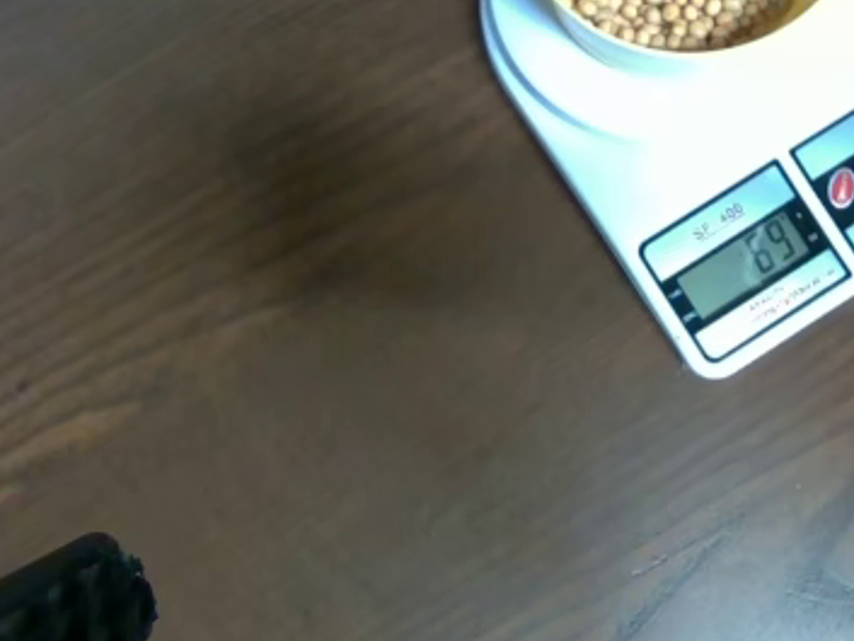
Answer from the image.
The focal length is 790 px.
### How far are you from the display at (731, 274)? Measure from the fingertips. No need to be exact. Say it as you would aloud.
twenty-four centimetres

### please estimate depth for the white digital kitchen scale at (768, 172)
No need to be exact. Say it as you would aloud.
thirty-one centimetres

